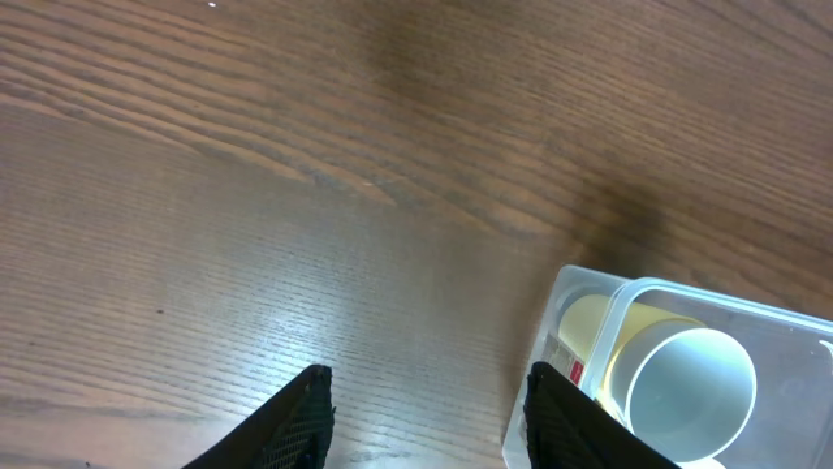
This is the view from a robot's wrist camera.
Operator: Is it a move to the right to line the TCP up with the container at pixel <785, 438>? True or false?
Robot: True
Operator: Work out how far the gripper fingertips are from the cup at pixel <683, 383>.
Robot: 9.1 inches
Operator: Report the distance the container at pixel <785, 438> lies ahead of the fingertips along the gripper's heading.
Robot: 7.2 inches
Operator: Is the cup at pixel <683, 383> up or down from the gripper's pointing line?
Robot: Down
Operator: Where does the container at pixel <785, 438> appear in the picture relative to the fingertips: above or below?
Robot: Below
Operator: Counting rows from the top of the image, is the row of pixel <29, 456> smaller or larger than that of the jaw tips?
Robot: Larger
